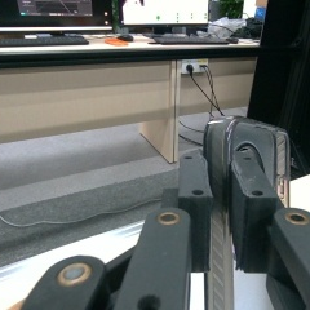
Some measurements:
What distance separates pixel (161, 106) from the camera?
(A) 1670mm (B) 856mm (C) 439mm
A
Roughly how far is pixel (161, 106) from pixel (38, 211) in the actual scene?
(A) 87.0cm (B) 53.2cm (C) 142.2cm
A
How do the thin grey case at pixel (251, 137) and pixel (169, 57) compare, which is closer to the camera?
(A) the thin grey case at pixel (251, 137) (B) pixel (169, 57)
A
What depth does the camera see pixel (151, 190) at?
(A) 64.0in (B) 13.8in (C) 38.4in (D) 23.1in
A
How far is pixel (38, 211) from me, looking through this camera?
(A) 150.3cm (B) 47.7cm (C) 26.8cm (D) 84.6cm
A
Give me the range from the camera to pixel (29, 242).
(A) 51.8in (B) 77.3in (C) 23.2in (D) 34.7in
A
